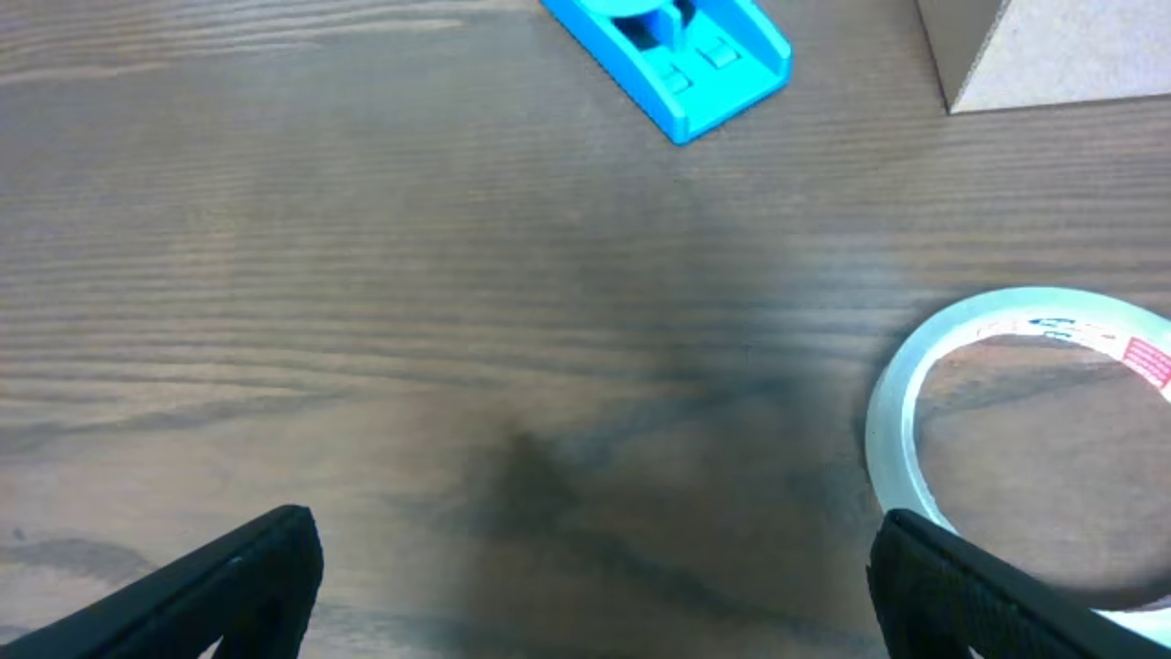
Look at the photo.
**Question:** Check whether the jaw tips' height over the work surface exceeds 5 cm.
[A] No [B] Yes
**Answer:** [B] Yes

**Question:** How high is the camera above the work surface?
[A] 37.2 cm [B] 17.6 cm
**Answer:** [B] 17.6 cm

